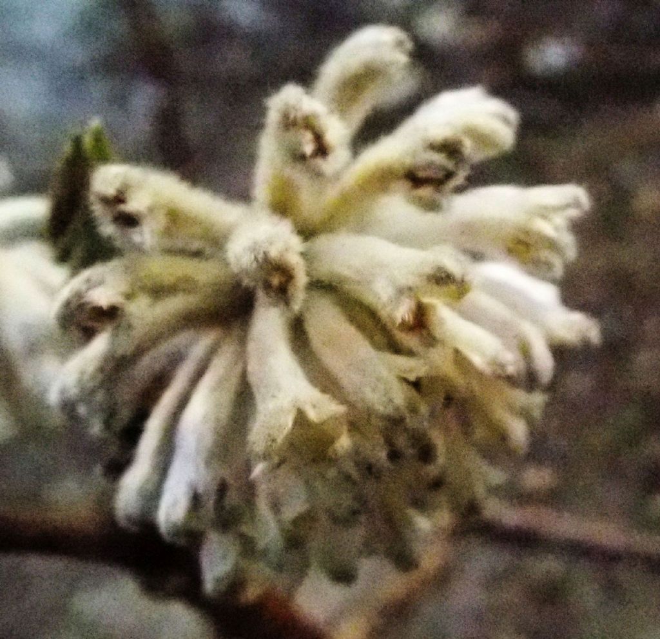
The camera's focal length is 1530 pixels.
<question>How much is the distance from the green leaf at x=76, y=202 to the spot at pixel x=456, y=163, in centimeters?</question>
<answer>It comes to 3.2cm.</answer>
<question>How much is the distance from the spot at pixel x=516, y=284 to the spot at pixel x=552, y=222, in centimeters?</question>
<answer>It comes to 0.9cm.</answer>
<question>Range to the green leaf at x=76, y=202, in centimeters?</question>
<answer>12.3cm, roughly.</answer>
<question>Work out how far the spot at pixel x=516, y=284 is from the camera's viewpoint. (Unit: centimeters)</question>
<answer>Approximately 12.3cm.</answer>
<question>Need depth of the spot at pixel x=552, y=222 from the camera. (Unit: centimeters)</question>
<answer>Approximately 11.6cm.</answer>
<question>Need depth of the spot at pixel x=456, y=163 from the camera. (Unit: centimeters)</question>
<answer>About 11.2cm.</answer>
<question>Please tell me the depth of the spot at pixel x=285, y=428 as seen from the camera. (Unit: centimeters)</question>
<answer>About 10.4cm.</answer>
